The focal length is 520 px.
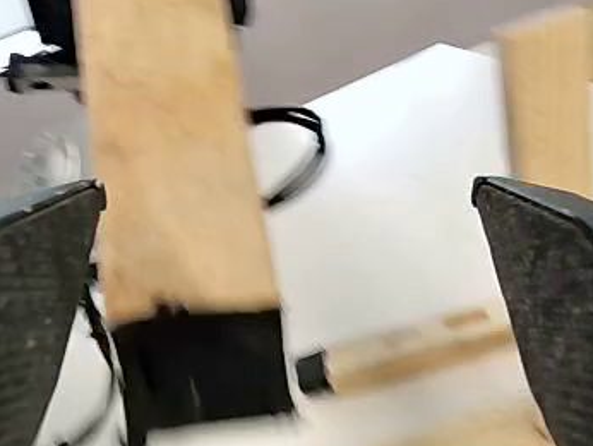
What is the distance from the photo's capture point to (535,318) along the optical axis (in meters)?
0.082

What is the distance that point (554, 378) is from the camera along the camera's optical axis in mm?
77

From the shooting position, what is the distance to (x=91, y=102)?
0.141m

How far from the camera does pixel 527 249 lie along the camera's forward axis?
3.27 inches

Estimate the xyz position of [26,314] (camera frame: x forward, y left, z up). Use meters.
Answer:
(0.073, 0.038, -0.013)

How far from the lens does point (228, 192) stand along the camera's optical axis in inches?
5.38

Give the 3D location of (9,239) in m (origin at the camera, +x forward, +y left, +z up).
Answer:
(0.070, 0.039, -0.002)

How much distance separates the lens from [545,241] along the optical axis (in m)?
0.077

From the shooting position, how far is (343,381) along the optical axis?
0.376 m

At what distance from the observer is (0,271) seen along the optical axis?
6.8cm

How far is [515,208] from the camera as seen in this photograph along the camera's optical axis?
0.283 feet

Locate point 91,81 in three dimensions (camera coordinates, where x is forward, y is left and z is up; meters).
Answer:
(0.142, 0.058, 0.040)
